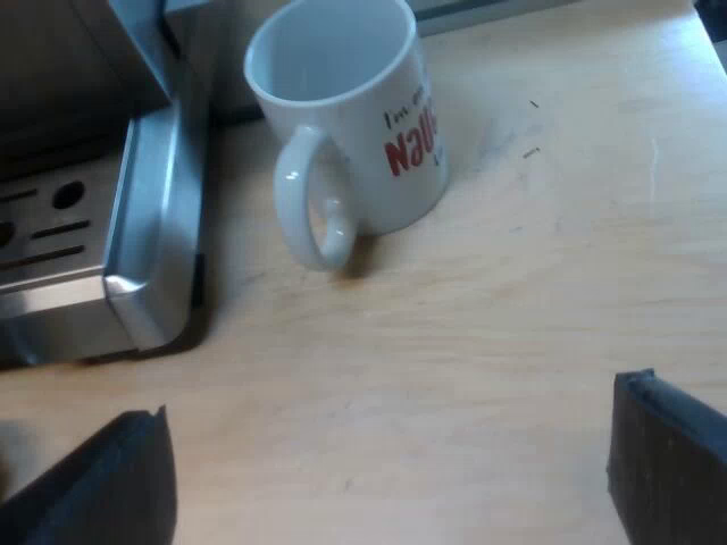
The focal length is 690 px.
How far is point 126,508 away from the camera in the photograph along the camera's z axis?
86 millimetres

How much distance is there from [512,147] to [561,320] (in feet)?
0.366

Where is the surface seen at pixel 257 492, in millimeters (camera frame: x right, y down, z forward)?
(-51, 91, 306)

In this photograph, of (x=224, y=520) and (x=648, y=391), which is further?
(x=224, y=520)

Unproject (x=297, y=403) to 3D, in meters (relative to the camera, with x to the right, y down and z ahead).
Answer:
(-0.036, 0.056, 0.325)

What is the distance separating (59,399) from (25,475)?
40 millimetres

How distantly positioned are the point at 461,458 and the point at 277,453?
8.3 cm

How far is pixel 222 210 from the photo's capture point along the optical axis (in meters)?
0.407

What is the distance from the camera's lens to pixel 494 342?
317 mm

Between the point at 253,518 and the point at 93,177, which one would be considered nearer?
the point at 253,518

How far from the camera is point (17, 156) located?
38.9cm

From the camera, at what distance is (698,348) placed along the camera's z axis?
29.2cm

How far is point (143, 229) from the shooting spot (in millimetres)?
338

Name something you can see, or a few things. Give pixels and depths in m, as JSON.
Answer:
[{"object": "mug", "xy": [352, 112], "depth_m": 0.295}]

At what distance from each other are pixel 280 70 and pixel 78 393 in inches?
7.61

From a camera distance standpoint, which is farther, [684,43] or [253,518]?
[684,43]

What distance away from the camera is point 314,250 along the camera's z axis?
315 mm

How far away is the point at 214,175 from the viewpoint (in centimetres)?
42.5
